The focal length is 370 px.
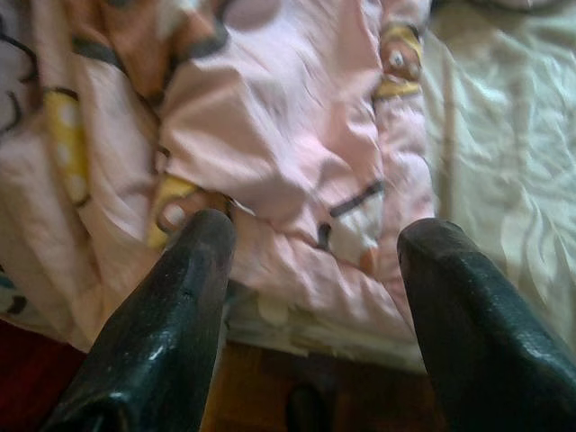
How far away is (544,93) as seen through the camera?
1.041ft

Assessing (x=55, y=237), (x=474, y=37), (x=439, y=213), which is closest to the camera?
(x=55, y=237)

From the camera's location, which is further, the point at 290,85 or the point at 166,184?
the point at 290,85

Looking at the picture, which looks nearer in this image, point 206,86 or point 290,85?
point 206,86

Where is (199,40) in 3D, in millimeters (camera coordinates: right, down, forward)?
(-49, -94, 194)

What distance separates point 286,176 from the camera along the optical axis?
0.220 metres

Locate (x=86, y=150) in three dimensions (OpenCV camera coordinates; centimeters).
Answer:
(-11.7, -3.8, 20.7)

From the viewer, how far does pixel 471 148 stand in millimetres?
295

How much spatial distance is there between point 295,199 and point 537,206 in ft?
0.658

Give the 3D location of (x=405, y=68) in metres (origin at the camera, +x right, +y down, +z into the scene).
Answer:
(0.095, -0.121, 0.295)

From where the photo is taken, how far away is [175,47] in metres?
0.193

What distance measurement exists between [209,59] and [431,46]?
0.727ft

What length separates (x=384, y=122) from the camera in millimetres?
281

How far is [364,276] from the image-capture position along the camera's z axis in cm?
25.9

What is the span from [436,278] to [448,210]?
22.3 cm

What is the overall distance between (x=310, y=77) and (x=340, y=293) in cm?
15.9

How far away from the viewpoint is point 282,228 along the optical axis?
242 millimetres

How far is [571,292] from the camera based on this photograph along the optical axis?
10.79 inches

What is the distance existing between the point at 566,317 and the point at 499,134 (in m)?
0.153

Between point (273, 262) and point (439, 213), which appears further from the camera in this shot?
point (439, 213)

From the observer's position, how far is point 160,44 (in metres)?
0.194

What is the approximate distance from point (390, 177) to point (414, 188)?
0.065ft

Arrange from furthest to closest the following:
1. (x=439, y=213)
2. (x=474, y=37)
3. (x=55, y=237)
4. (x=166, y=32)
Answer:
(x=474, y=37) > (x=439, y=213) > (x=55, y=237) > (x=166, y=32)
